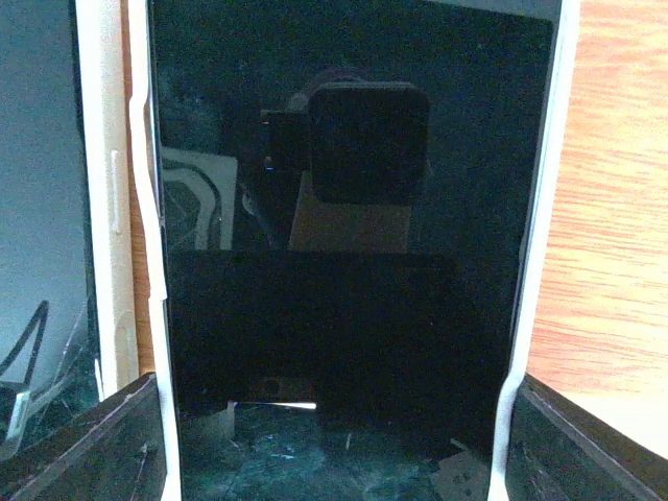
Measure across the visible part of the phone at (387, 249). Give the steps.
Actual span: about 8.0 cm
Edge pixels: (153, 249), (545, 249)
Span in pixels = 545 - 153 = 392 px
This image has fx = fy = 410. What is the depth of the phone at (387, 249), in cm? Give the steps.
Distance = focal length * actual span / span in pixels = 410 * 8.0 / 392 = 8.4 cm
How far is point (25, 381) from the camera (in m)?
0.091
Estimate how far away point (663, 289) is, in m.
0.093
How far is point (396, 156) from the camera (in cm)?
7.5
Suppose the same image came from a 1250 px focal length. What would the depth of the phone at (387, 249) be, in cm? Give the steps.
Distance = focal length * actual span / span in pixels = 1250 * 8.0 / 392 = 25.5 cm
